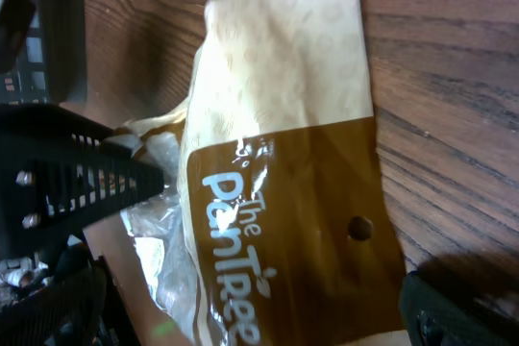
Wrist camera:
(1) Tell me the along-axis distance from the gripper's tips to the packet at 292,244. Use mm. Tell me briefly.
Solution: Roughly 11 mm ahead of the tips.
(2) what sideways move puts the gripper in line with the packet at 292,244, in mm? Tell me briefly.
Solution: I'd say 12 mm to the right.
